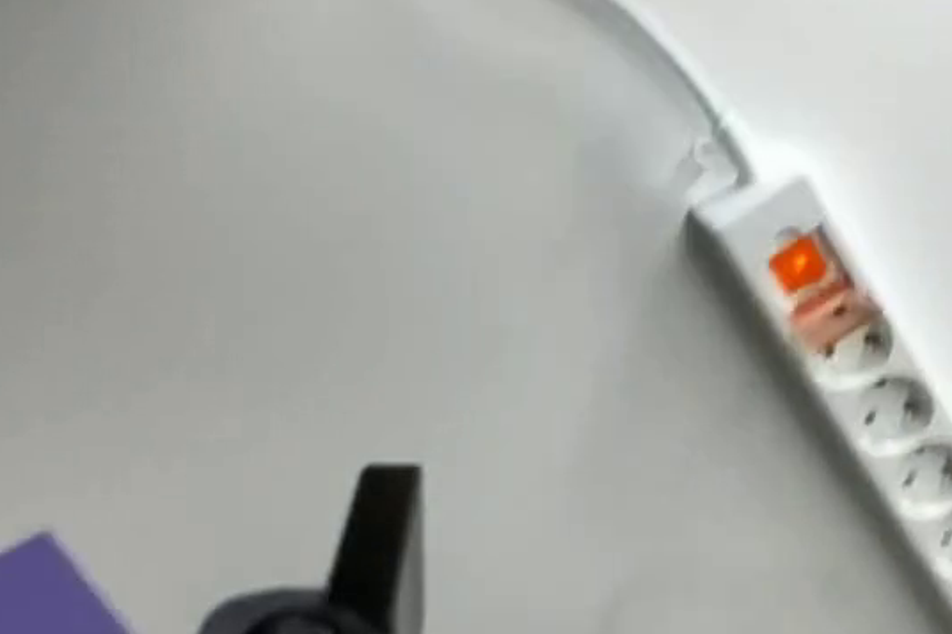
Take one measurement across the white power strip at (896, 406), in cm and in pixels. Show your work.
Actual size ≈ 5.1 cm
Endpoints: (840, 443), (931, 384)
Size in pixels = √((931 - 840)² + (443 - 384)²) = 108 px
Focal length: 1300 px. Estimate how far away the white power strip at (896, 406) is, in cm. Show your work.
Distance from the camera = focal length × actual size / size in pixels = 1300 × 5.1 / 108 = 61.4 cm
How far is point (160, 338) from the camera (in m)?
0.570
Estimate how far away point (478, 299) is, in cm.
58.9
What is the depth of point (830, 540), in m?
0.667
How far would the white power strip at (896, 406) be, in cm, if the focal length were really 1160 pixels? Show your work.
Distance from the camera = focal length × actual size / size in pixels = 1160 × 5.1 / 108 = 54.8 cm
